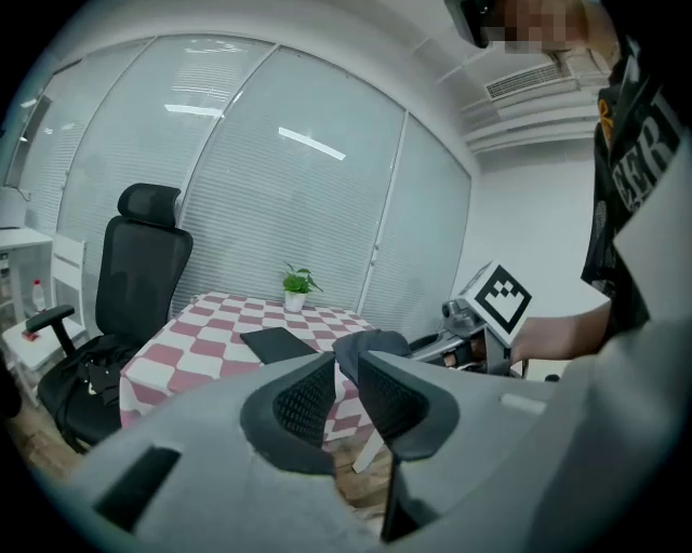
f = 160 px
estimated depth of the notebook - 427 mm.
